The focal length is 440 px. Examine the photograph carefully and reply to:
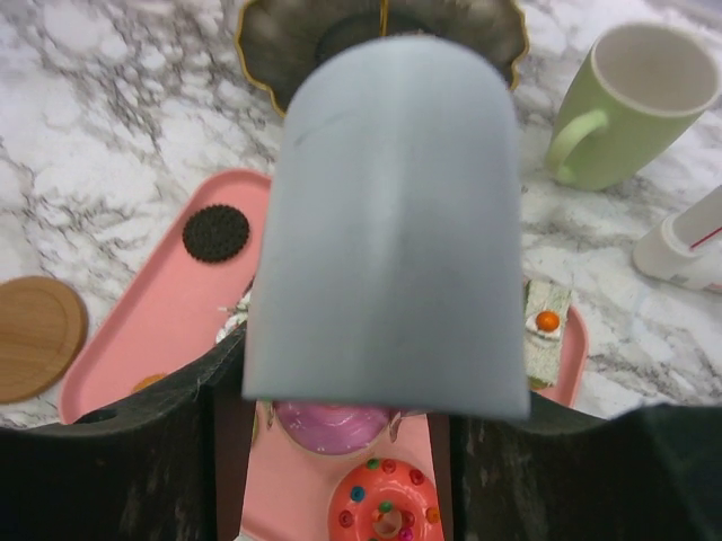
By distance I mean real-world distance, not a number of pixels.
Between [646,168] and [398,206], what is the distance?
374 millimetres

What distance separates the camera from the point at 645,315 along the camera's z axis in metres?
0.319

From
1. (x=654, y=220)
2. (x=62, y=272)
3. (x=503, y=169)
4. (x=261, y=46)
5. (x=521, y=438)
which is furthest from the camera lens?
(x=261, y=46)

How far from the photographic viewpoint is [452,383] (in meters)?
0.077

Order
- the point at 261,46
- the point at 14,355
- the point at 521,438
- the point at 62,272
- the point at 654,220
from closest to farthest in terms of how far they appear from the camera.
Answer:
the point at 521,438
the point at 14,355
the point at 62,272
the point at 654,220
the point at 261,46

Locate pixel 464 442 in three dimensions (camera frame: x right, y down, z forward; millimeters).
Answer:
(19, 33, 86)

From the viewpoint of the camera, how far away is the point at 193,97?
0.394 metres

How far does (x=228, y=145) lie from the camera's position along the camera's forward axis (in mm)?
374

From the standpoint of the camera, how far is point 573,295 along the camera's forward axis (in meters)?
0.325

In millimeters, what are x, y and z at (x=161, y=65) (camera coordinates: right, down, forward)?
(-189, -194, 408)

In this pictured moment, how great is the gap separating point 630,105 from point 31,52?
0.510 metres

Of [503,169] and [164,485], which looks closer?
[164,485]

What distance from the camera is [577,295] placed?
1.066ft

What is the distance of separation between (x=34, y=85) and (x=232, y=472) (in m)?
0.458

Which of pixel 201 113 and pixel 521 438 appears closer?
pixel 521 438

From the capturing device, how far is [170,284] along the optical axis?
1.052 ft

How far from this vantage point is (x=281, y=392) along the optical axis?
0.284 ft

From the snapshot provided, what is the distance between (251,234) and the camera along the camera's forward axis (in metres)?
0.337

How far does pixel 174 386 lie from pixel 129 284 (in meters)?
0.258

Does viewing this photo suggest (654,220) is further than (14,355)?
Yes

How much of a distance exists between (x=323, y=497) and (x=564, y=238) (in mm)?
256

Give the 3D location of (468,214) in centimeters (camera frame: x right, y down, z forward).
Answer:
(2.1, -1.2, 8.9)

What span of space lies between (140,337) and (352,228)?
10.72 inches
